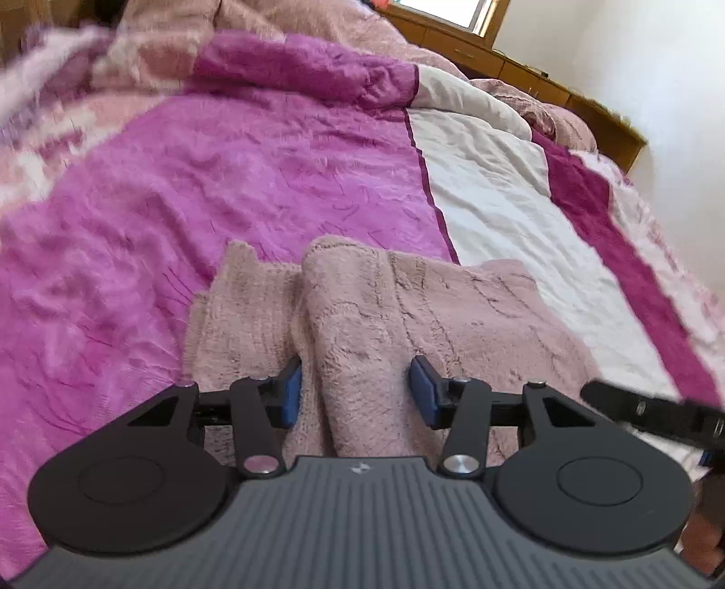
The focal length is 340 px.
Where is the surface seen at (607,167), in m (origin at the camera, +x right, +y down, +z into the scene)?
(0.671, -0.320, 0.708)

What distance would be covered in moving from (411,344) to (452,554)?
0.12 m

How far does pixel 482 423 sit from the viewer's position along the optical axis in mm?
74

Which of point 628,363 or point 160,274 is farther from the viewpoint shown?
point 628,363

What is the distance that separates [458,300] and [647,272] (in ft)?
1.68

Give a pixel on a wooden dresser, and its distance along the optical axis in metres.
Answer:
(521, 68), 1.820 metres

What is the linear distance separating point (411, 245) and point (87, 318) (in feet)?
0.84

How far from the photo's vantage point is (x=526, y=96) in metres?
0.65

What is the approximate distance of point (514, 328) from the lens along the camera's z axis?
0.561ft

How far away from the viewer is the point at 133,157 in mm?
286

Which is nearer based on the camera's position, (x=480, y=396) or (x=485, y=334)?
(x=480, y=396)

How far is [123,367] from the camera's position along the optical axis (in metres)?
0.14

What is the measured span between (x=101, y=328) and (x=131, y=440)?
0.14 metres

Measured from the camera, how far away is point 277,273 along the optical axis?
181 mm

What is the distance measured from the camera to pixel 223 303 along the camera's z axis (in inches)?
6.24

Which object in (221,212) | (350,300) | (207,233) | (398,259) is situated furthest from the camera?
(221,212)

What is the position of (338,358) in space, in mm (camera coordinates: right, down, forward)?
(-10, 30, 134)

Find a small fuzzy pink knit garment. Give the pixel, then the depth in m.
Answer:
[408, 317], 0.165 m

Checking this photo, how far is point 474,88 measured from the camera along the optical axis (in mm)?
567
